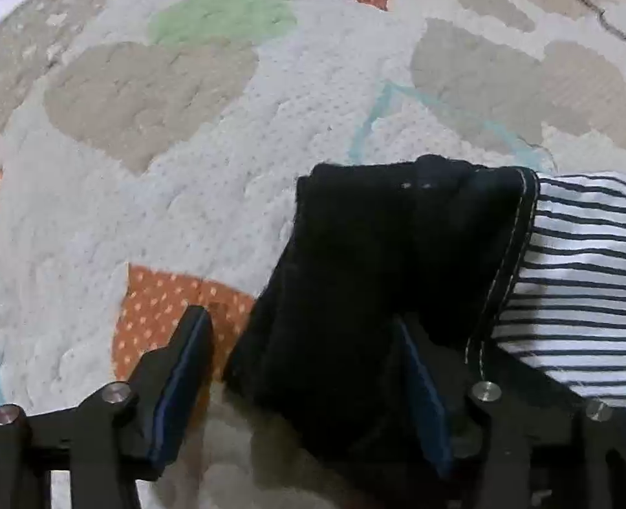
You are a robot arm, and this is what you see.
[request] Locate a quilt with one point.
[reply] 187,137
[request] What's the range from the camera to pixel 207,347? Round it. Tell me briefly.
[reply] I'd say 11 centimeters.
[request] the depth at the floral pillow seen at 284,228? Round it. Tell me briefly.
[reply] No floral pillow in view, so I can't say.
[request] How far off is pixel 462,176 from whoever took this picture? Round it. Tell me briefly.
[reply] About 11 centimeters from the camera.
